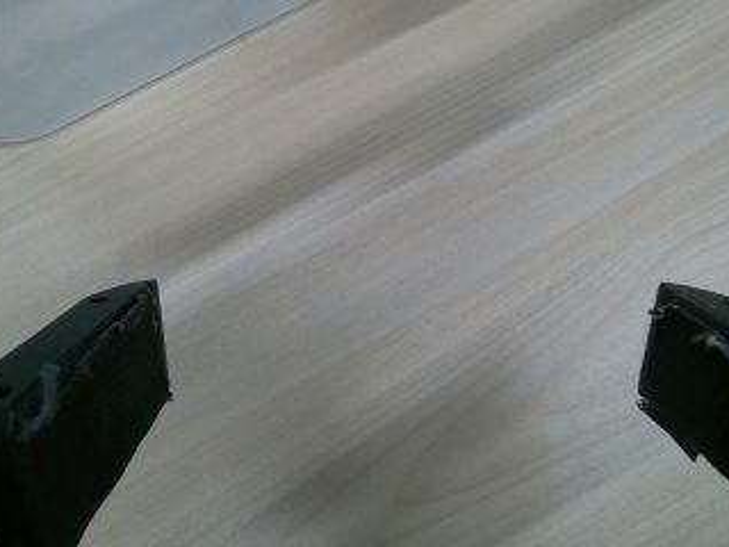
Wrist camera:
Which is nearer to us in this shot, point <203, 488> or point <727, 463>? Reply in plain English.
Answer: That's point <727, 463>.
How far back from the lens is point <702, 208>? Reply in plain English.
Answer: Estimated at 145 millimetres.
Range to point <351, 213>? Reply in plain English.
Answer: The depth is 145 millimetres.
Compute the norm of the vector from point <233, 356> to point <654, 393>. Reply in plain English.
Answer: My estimate is 99 millimetres.
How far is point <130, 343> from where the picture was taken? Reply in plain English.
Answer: Looks like 80 millimetres.
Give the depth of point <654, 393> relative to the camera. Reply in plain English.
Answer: Approximately 90 millimetres.
